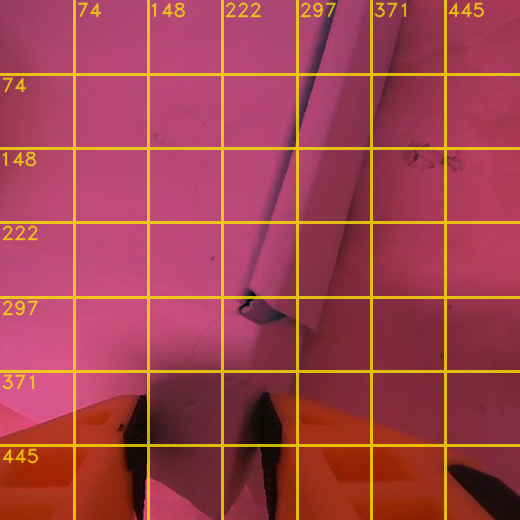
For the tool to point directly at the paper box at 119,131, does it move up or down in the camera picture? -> Up
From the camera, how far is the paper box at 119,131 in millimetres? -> 109 mm
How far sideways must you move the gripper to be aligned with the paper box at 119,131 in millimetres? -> 20 mm to the left
